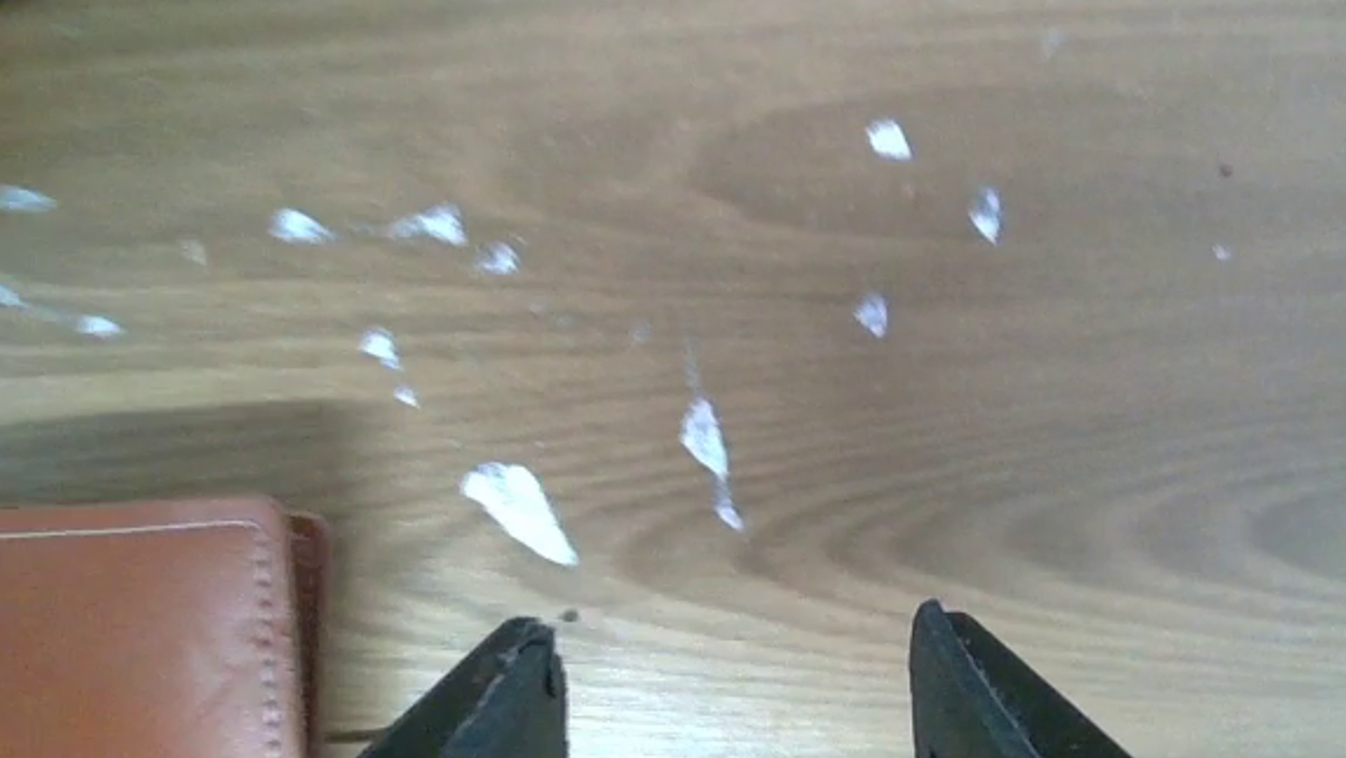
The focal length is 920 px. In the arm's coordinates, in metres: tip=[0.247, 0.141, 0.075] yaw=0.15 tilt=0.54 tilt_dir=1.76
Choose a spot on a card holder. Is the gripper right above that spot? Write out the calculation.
Card holder: at (151, 660)
Spot straight below the gripper: (749, 571)
Gap right in the picture ≈ -0.090 m
Gap up in the picture ≈ -0.010 m
Picture right, in the arm's axes = (cos(yaw), sin(yaw)) = (cos(0.15), sin(0.15)) = (0.989, 0.149)
Picture up, in the arm's axes = (-sin(yaw), cos(yaw)) = (-0.149, 0.989)
Move = gap right * picture right + gap up * picture up = -0.090 * (0.989, 0.149) + (-0.010) * (-0.149, 0.989) = (-0.088, -0.023) m
New position = tip + move = (0.247, 0.141) + (-0.088, -0.023) = (0.159, 0.118) m
Length of the move = sqrt((-0.088)^2 + (-0.023)^2) = 0.091 m
Lined up (within 0.02 m)? 0.091 >= 0.02, so no
